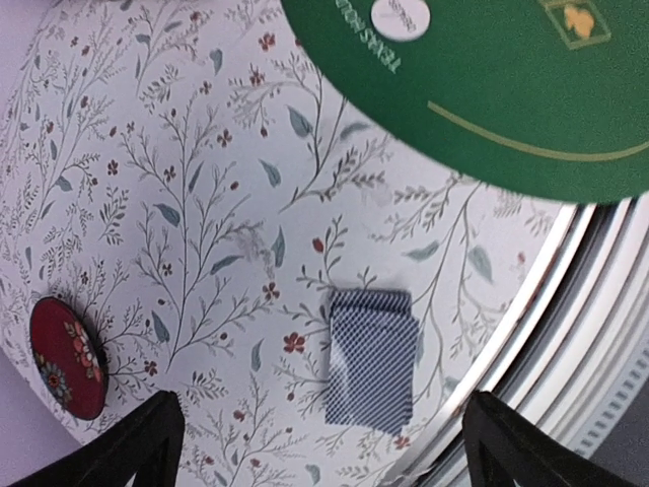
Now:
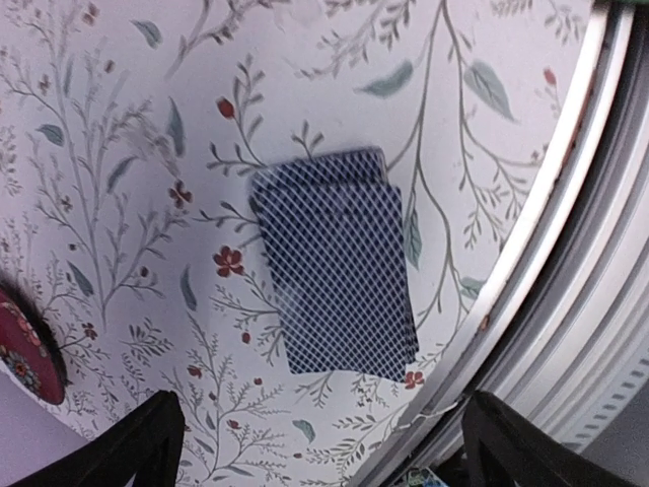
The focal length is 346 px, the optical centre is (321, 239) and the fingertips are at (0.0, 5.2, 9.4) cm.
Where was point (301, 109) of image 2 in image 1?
[366, 258]
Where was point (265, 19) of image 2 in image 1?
[355, 194]
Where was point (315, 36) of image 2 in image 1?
[385, 214]
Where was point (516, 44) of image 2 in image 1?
[504, 236]
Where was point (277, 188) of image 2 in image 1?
[345, 305]
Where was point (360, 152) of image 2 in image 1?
[398, 293]
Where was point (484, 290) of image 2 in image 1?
[458, 387]
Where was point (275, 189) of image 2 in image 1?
[344, 305]
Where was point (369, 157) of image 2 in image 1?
[404, 298]
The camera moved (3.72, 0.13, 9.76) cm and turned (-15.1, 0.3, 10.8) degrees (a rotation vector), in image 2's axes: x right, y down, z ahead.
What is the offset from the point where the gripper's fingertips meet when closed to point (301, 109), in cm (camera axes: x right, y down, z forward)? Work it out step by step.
Same point in image 1: (366, 258)
Lens distortion: small
Without the rotation = (366, 258) rotated by (15.1, -0.3, -10.8) degrees = (359, 157)
Shift in x = 359 − 301 = 58 px
Pixels from centre = 359 − 321 = 38 px
Depth = (focal length × move right − pixels from centre × move ahead) / shift = (346 × 3.72 − 38 × 9.76) / 58 = (1287.12 − 370.88) / 58 = 916.24 / 58 = 15.8 cm
Right of the camera ≈ -1.0 cm
Down from the camera ≈ -6.2 cm
From the fingertips = (right, down, depth) − fingertips = (-1.0, -6.2, 15.8) − (0.0, 5.2, 9.4) = (-1.0, -11.4, 6.4) cm
Between the fingers? no
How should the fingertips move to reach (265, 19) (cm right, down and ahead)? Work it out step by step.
Same point in image 1: (355, 194)
Lens distortion: too large to triangulate
Depth ≈ 13.8 cm
Right of the camera ≈ -2.6 cm
Down from the camera ≈ -10.2 cm
From the fingertips = (right, down, depth) − fingertips = (-2.6, -10.2, 13.8) − (0.0, 5.2, 9.4) = (-2.6, -15.4, 4.4) cm
Between the fingers? no
